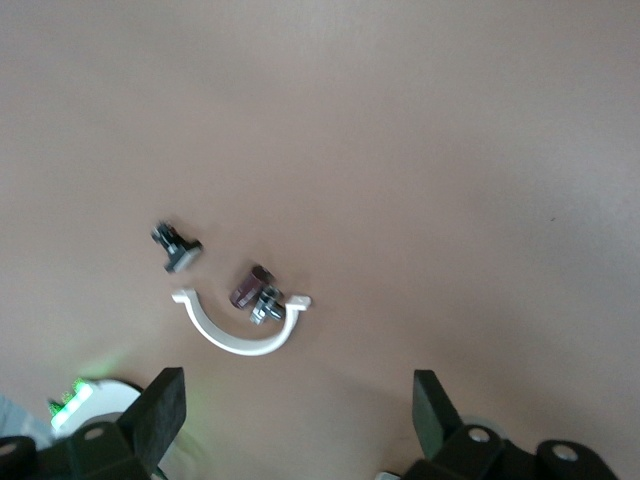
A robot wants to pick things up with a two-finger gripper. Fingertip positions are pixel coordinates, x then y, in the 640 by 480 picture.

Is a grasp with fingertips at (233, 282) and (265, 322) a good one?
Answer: Yes

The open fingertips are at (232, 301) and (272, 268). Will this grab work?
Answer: Yes

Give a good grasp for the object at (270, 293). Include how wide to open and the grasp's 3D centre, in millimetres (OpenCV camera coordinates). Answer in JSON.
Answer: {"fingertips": [[234, 281], [270, 321]], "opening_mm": 77, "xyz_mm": [-98, 80, 541]}

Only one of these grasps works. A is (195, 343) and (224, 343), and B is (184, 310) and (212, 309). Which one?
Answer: B

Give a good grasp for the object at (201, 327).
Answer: [[238, 326], [249, 359]]

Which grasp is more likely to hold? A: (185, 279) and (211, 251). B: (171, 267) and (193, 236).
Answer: B

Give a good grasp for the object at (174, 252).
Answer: [[147, 229], [200, 263]]

